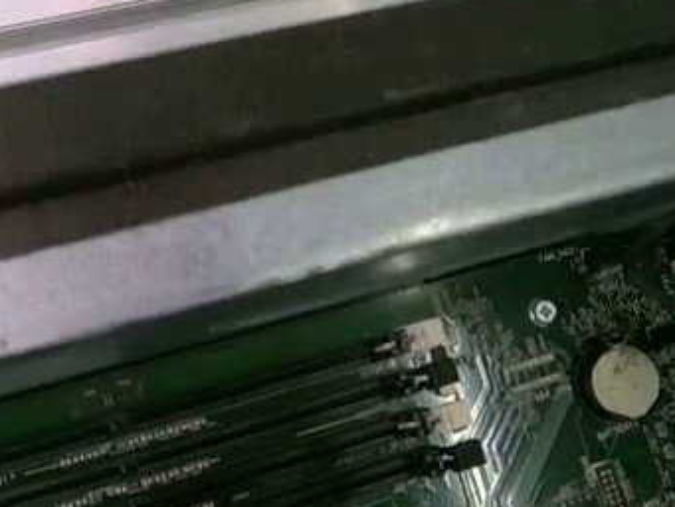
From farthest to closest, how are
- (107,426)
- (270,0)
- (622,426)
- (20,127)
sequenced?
(270,0) > (622,426) > (107,426) > (20,127)

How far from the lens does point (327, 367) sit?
0.668 feet

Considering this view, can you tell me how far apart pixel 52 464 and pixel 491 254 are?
0.411 ft

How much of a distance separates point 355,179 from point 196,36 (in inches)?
7.69

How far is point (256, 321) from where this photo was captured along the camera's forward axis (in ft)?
0.648

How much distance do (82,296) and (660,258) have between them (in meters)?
0.213

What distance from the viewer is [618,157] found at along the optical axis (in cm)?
6.3

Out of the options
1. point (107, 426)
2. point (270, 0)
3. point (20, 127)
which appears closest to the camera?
point (20, 127)

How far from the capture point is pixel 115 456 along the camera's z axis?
0.188 meters

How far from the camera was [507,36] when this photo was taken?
0.203ft

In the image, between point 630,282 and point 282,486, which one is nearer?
point 282,486

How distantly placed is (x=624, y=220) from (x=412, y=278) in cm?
6.6

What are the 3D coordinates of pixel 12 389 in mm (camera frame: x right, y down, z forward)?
(-80, 33, 187)

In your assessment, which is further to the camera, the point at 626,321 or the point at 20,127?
the point at 626,321

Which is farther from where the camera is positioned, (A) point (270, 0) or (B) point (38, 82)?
(A) point (270, 0)

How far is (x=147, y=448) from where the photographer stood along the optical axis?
190mm

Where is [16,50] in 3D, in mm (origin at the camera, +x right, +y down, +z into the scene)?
(-95, -60, 226)

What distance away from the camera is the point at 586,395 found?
217 millimetres

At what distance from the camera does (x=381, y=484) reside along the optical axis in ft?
0.659

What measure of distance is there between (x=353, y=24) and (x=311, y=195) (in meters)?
0.013

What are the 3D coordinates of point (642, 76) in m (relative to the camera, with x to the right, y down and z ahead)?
(0.024, -0.014, 0.065)

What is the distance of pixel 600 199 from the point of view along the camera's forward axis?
64mm
